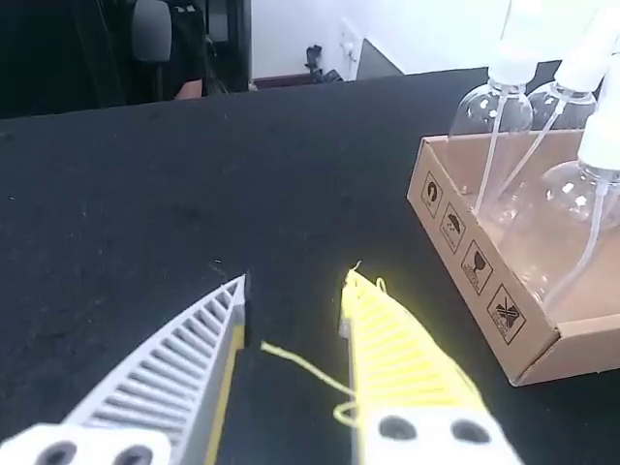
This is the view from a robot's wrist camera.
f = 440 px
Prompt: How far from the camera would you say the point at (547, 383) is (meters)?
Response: 0.207 meters

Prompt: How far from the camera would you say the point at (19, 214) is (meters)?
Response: 0.261 meters

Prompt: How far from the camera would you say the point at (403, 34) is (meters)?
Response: 1.070 meters

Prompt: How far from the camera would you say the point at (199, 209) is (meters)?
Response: 0.274 meters

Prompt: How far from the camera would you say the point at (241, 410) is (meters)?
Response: 0.190 meters

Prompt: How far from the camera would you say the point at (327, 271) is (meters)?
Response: 0.246 meters

